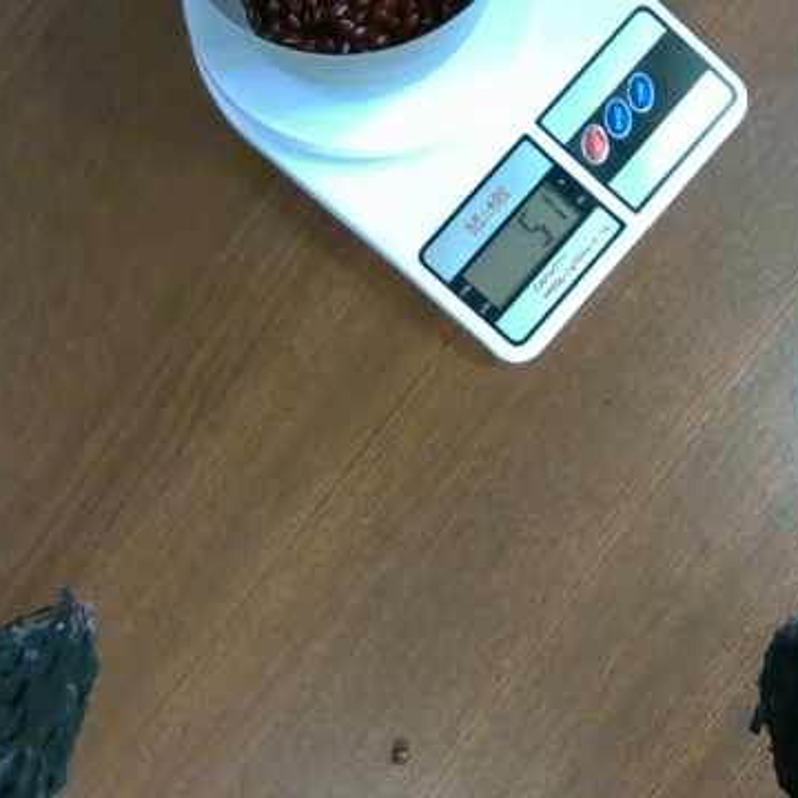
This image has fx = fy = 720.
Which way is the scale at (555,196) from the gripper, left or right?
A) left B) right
B
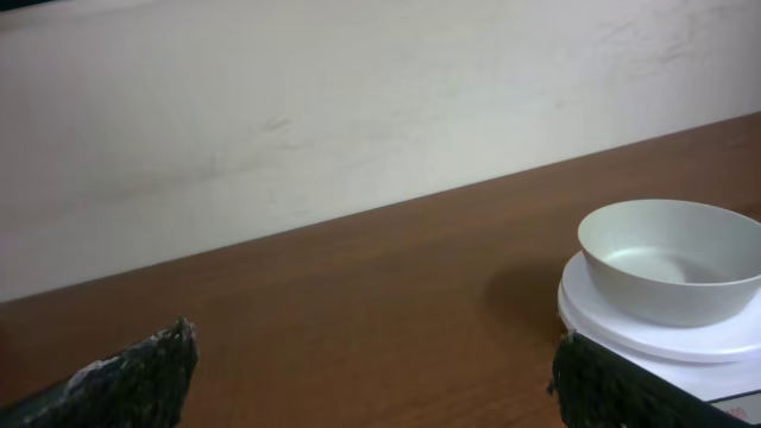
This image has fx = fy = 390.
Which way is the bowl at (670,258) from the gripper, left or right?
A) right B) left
A
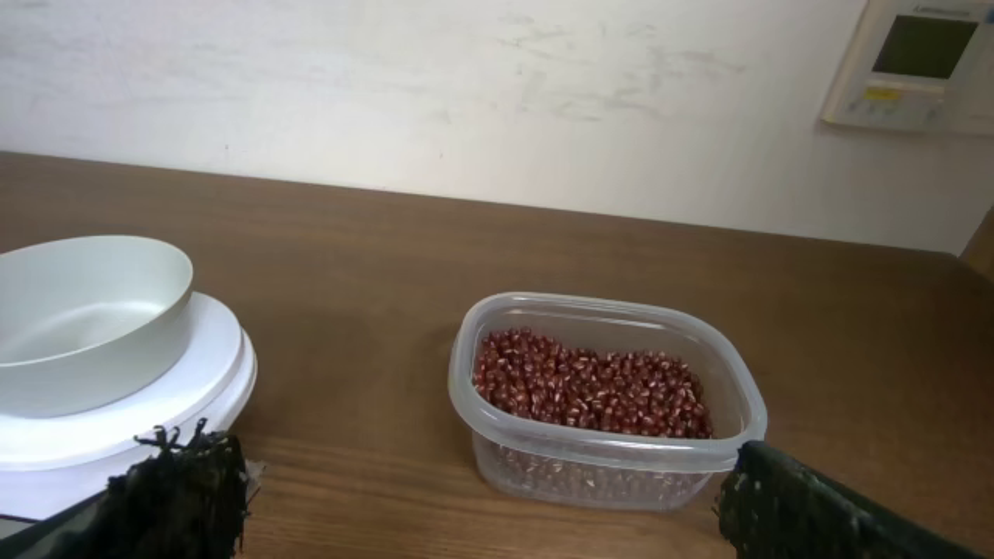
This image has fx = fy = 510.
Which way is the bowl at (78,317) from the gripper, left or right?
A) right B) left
B
